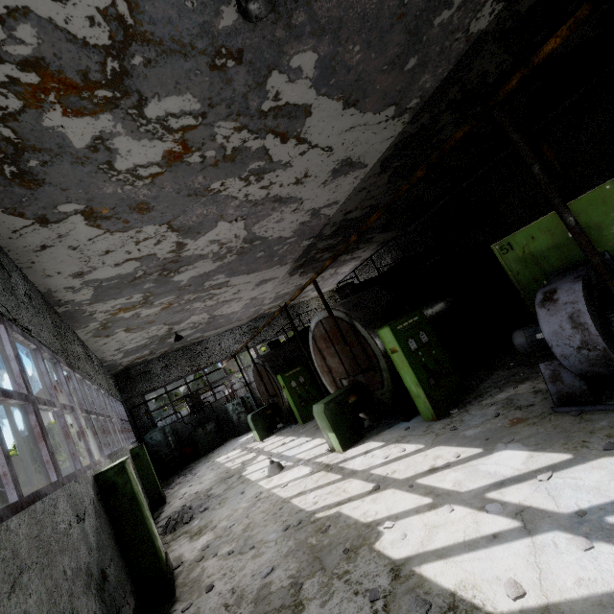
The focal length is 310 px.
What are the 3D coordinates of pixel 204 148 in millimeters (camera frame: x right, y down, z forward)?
(-1884, -2927, 5660)

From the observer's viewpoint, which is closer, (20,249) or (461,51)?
(20,249)

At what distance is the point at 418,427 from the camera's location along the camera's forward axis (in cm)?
725

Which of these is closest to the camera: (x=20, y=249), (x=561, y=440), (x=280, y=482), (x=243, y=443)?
(x=561, y=440)

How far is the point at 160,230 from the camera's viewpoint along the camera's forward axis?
7395 mm

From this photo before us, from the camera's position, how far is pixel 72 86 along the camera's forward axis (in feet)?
12.4

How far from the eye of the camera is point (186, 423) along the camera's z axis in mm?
19453

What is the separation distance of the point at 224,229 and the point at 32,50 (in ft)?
18.2

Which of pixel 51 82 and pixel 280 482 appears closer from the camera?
pixel 51 82

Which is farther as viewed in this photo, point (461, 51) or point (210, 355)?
point (210, 355)

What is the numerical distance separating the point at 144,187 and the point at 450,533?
731 cm

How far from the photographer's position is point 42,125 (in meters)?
4.02

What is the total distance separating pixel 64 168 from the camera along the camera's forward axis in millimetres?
4730

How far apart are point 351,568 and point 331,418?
14.0ft

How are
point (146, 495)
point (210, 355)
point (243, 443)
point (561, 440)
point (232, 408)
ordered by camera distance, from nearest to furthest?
point (561, 440)
point (146, 495)
point (243, 443)
point (232, 408)
point (210, 355)

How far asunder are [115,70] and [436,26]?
548cm

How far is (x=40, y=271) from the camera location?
6.71 metres

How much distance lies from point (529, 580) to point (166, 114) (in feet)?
23.3

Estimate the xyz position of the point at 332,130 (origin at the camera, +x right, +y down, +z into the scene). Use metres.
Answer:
(0.57, -3.97, 6.93)

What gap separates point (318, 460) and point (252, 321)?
16.6 metres

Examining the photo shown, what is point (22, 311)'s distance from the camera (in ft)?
17.2

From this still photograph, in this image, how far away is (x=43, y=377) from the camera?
5.36 meters

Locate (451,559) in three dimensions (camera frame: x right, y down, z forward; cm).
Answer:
(159, 278, 338)
